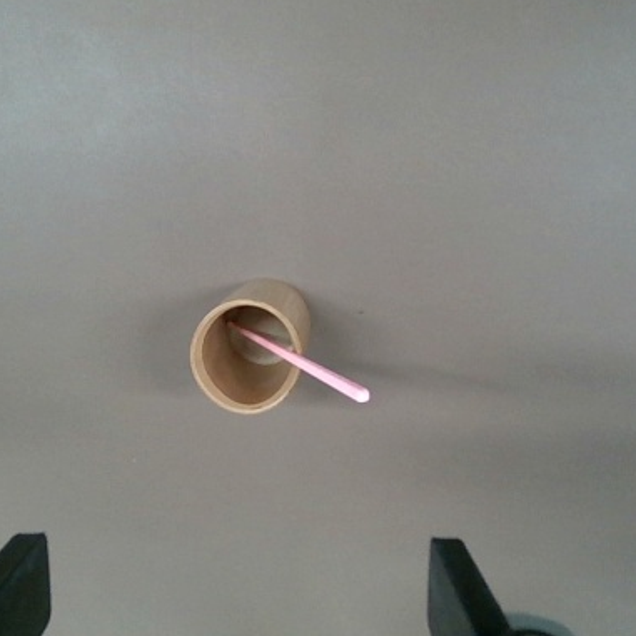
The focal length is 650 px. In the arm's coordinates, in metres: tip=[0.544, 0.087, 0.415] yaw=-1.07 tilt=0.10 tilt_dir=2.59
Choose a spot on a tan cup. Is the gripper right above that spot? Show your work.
Tan cup: at (244, 354)
Where the gripper would land: (310, 308)
Gap right in the image ≈ -0.058 m
Gap up in the image ≈ -0.039 m
Image right, in the arm's axes = (cos(yaw), sin(yaw)) = (cos(-1.07), sin(-1.07)) = (0.480, -0.877)
Image up, in the arm's axes = (-sin(yaw), cos(yaw)) = (0.877, 0.480)
Move = gap right × image right + gap up × image up = -0.058 × (0.480, -0.877) + (-0.039) × (0.877, 0.480) = (-0.062, 0.032) m
Target = tip + move = (0.544, 0.087) + (-0.062, 0.032) = (0.482, 0.119) m
Length of the move = √((-0.062)² + 0.032²) = 0.070 m
Lined up (within 0.02 m)? 0.070 ≥ 0.02, so no
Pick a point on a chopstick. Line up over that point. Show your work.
Chopstick: at (309, 368)
Where the gripper would land: (310, 308)
Gap right in the image ≈ 0.005 m
Gap up in the image ≈ -0.019 m
Image right, in the arm's axes = (cos(yaw), sin(yaw)) = (cos(-1.07), sin(-1.07)) = (0.480, -0.877)
Image up, in the arm's axes = (-sin(yaw), cos(yaw)) = (0.877, 0.480)
Move = gap right × image right + gap up × image up = 0.005 × (0.480, -0.877) + (-0.019) × (0.877, 0.480) = (-0.014, -0.014) m
Target = tip + move = (0.544, 0.087) + (-0.014, -0.014) = (0.530, 0.073) m
Length of the move = √((-0.014)² + (-0.014)²) = 0.01980 m
Already lined up (within 0.02 m)? 0.01980 < 0.02, so yes
